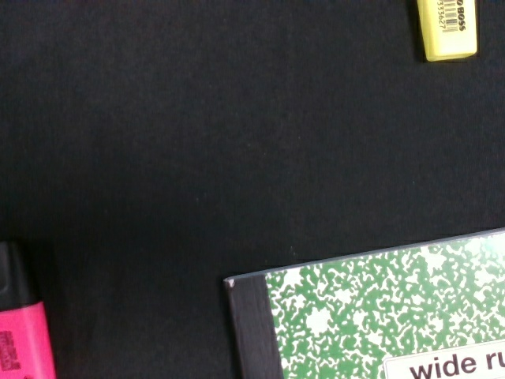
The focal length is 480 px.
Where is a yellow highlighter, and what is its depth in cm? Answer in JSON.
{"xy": [446, 28], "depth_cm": 21.6}
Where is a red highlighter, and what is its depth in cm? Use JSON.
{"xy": [22, 339], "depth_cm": 21.6}
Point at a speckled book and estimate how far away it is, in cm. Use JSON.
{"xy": [378, 317], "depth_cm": 21.9}
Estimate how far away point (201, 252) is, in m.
0.229
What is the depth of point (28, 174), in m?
0.230
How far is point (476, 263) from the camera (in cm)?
21.8
